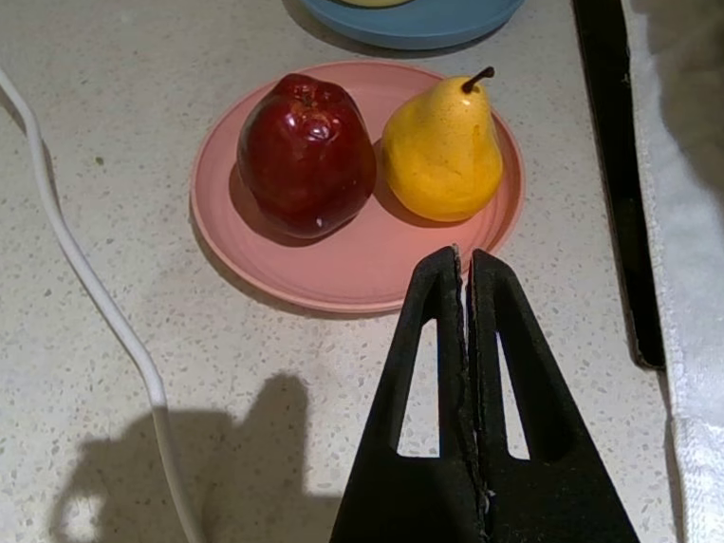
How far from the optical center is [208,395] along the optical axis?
1.068ft

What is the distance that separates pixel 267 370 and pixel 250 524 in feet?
0.258

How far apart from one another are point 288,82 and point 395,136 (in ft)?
0.210

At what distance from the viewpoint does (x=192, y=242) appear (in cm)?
38.1

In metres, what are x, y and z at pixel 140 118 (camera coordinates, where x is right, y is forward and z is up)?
(-0.153, 0.442, 0.106)

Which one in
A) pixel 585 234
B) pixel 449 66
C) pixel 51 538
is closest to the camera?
pixel 51 538

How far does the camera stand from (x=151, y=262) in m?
0.374

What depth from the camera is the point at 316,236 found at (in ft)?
1.221

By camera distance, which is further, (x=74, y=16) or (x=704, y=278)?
(x=74, y=16)

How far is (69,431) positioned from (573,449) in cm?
30.0

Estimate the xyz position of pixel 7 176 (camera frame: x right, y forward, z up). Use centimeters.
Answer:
(-23.0, 41.7, 6.2)

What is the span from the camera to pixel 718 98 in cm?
42.0

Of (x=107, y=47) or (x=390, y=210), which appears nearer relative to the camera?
(x=390, y=210)

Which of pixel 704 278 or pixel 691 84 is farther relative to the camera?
pixel 691 84

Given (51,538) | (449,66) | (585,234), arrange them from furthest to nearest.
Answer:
(449,66) > (585,234) > (51,538)

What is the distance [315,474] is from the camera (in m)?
0.300

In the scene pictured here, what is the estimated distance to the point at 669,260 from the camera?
35.0 cm

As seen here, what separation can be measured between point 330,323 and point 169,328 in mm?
90

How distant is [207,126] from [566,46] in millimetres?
274

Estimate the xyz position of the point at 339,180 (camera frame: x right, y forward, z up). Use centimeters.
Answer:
(-1.1, 33.2, 4.8)

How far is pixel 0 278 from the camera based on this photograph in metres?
0.372

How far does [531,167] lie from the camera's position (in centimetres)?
40.2

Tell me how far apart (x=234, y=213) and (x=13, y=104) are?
202 mm
